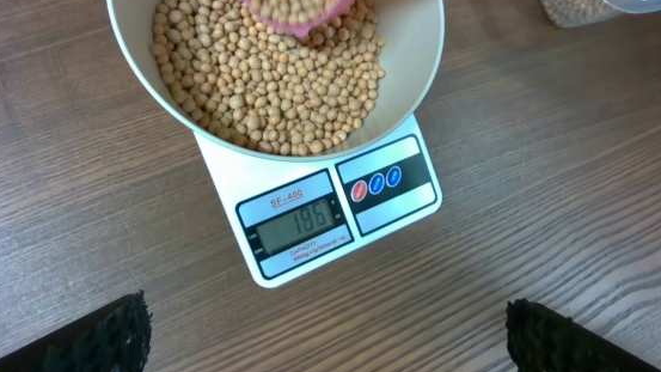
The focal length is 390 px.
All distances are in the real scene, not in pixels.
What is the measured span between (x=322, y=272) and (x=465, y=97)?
0.188 meters

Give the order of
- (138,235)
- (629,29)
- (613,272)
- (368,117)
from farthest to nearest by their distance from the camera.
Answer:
(629,29) > (613,272) > (138,235) > (368,117)

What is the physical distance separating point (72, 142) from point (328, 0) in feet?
0.614

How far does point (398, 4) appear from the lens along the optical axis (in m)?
0.244

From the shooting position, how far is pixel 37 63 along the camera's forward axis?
0.252 metres

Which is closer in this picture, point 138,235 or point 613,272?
point 138,235

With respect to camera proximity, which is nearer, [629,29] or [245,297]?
[245,297]

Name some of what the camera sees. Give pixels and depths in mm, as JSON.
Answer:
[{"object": "scale", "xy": [403, 209], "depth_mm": 286}, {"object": "bowl", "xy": [434, 48], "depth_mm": 214}]

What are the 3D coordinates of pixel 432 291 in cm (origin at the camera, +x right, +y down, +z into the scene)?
(7.9, 8.2, 30.1)

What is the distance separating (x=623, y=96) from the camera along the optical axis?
14.52 inches

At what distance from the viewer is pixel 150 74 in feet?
0.614

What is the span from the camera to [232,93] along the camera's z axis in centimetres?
21.8

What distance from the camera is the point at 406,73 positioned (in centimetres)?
23.2

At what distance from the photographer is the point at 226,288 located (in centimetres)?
26.6

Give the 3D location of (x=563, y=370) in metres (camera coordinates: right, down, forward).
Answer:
(0.047, 0.037, 0.077)

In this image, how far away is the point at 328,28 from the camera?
24.5 cm

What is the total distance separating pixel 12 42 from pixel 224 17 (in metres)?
0.143

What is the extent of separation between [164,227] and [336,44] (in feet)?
0.539
